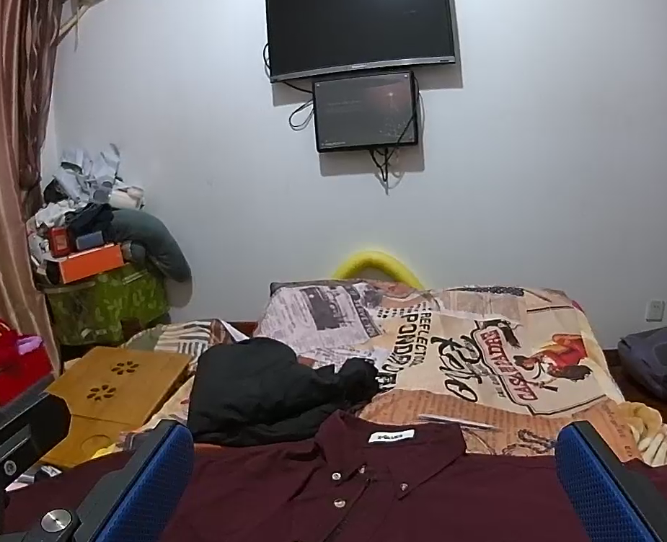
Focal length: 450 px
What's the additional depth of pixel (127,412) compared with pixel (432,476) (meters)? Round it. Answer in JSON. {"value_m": 0.4}
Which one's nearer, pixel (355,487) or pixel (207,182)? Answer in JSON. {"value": "pixel (355,487)"}
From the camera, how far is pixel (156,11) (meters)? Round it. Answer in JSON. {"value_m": 1.7}
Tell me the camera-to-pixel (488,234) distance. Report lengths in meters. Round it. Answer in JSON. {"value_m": 1.7}
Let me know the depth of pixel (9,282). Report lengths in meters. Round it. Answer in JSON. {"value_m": 1.6}
